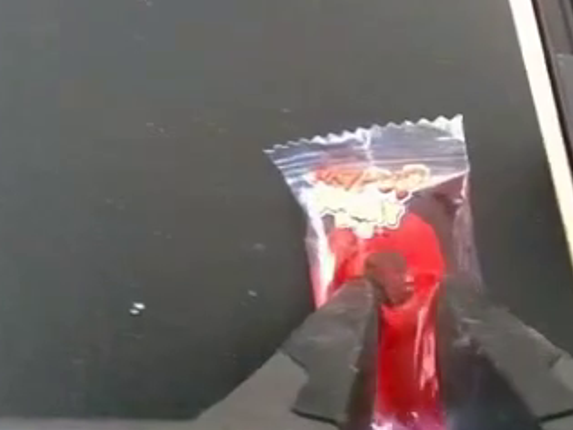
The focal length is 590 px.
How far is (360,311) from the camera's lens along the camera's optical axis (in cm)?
8.7

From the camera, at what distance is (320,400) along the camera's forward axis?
6.2cm

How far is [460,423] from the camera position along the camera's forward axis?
0.084 meters

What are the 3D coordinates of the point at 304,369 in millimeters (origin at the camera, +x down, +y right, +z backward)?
(18, 2, -69)

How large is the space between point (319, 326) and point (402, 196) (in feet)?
0.154

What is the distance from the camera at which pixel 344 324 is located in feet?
0.271

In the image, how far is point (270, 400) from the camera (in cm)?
6.3

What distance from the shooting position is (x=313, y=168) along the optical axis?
0.117 metres

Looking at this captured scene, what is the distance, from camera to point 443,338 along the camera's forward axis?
0.295 feet

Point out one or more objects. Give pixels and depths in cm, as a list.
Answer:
- red-wrapped candy (385, 194): 12.0 cm

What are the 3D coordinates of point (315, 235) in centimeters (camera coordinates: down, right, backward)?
(0.4, 0.6, -11.8)

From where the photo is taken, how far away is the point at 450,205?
12.1 cm
